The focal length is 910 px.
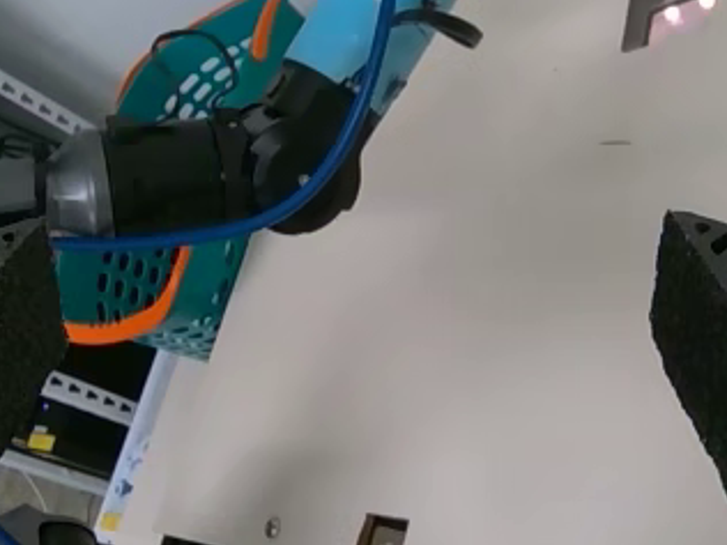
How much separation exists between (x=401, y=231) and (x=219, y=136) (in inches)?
10.11

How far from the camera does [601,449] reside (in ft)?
1.54

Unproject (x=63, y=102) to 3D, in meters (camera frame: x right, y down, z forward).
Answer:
(-0.511, -0.292, 1.563)

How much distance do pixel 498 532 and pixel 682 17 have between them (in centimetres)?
33.4

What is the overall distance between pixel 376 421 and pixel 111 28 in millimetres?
930

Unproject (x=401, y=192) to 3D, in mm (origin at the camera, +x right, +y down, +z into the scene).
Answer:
(30, -62, 689)

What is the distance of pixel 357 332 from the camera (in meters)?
0.66

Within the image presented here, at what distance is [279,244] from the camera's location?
2.571 ft

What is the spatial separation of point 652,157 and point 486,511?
0.745 ft

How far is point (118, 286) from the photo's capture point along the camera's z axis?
38.63 inches

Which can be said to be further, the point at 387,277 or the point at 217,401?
the point at 217,401

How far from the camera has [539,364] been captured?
0.52m

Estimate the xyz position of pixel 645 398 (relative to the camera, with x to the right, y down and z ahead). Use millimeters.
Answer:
(147, 66, 464)

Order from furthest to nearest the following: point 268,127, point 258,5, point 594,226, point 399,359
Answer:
point 258,5
point 399,359
point 594,226
point 268,127

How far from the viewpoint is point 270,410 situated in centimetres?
69.2

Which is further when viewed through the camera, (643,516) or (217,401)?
(217,401)

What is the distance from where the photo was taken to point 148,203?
42.8cm

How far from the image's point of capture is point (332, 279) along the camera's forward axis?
706 mm

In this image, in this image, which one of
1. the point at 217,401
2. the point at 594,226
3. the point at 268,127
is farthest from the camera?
the point at 217,401

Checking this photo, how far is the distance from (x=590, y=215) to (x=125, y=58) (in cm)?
103.7

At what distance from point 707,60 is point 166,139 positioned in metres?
0.32

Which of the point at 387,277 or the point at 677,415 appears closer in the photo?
the point at 677,415

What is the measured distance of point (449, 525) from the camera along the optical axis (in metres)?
0.52
